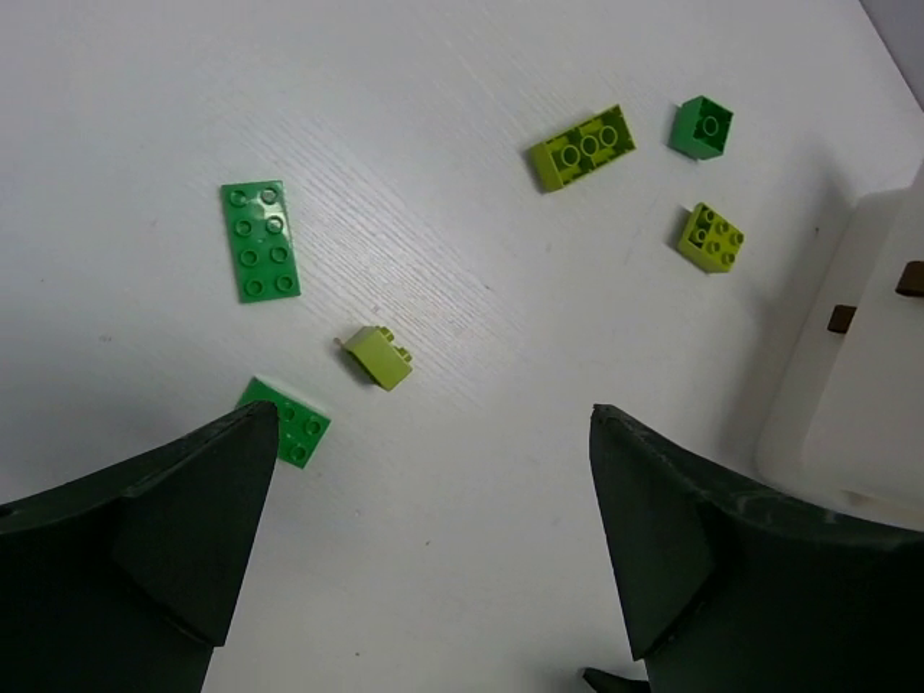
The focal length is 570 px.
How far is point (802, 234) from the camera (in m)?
0.47
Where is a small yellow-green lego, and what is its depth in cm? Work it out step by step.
Pixel: (376, 357)
Edge pixels: (365, 369), (392, 344)
Size in pixels = sqrt((392 - 365)^2 + (369 - 344)^2) = 37 px
Real size: about 2.0 cm
Depth = focal length * real size / size in pixels = 570 * 2.0 / 37 = 30.8 cm
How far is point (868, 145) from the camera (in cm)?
48.6
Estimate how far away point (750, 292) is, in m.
0.45
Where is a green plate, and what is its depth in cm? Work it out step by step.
Pixel: (262, 240)
Edge pixels: (250, 182), (271, 300)
Size in pixels = sqrt((271 - 250)^2 + (300 - 182)^2) = 120 px
Real size: about 6.4 cm
Depth = focal length * real size / size in pixels = 570 * 6.4 / 120 = 30.4 cm
